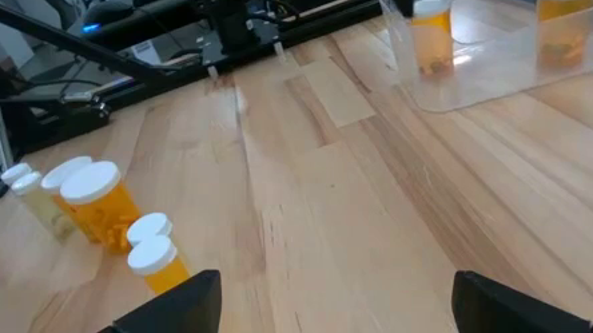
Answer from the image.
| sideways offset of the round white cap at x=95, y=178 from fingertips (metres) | left 0.169 |
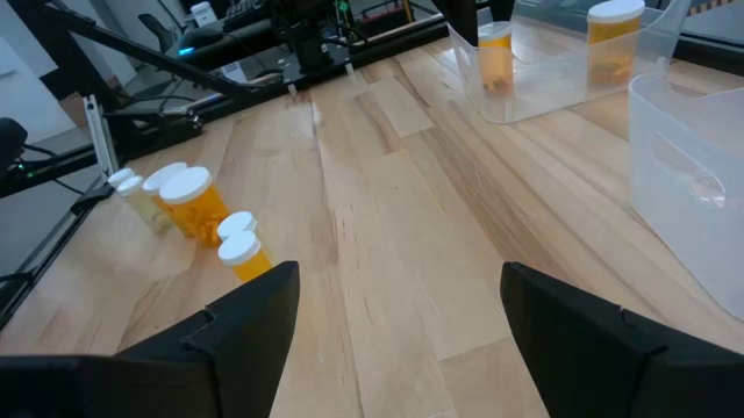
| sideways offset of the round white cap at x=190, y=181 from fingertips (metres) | left 0.169 |
